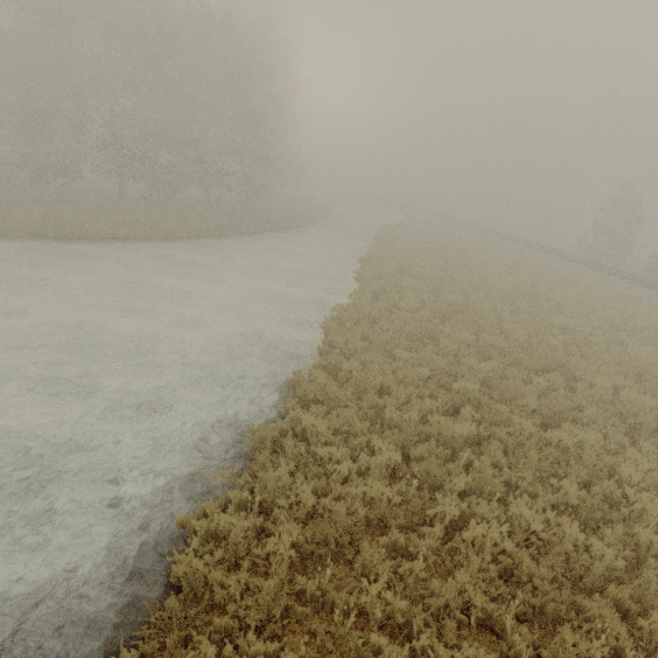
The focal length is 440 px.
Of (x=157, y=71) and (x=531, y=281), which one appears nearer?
(x=531, y=281)

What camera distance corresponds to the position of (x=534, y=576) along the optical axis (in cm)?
537

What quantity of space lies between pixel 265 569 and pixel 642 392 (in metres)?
11.0

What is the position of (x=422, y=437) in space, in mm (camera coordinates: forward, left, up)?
(7752, -1724, -2000)

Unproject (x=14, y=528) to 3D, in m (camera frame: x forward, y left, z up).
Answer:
(6.16, 4.35, -2.80)

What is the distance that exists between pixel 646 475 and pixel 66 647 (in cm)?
905

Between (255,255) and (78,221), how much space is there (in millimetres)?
10445

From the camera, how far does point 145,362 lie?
11.6 metres

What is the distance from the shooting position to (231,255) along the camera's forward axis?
80.2 feet

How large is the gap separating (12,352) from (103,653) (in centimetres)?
944

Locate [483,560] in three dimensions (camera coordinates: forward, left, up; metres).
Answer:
(5.42, -2.05, -3.06)

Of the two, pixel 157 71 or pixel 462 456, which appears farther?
pixel 157 71

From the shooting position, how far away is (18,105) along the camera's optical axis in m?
32.2

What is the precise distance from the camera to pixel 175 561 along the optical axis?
18.2 ft

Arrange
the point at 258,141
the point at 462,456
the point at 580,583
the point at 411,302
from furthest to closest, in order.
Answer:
the point at 258,141 → the point at 411,302 → the point at 462,456 → the point at 580,583

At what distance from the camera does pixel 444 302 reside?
53.6 feet

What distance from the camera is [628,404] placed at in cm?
968

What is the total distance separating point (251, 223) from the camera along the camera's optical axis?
31767mm

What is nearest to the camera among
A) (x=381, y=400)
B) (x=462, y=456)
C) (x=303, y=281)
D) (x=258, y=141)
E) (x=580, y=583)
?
(x=580, y=583)

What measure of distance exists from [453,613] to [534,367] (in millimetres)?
8401

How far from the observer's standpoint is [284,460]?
6984 mm

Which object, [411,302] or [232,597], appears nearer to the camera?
[232,597]
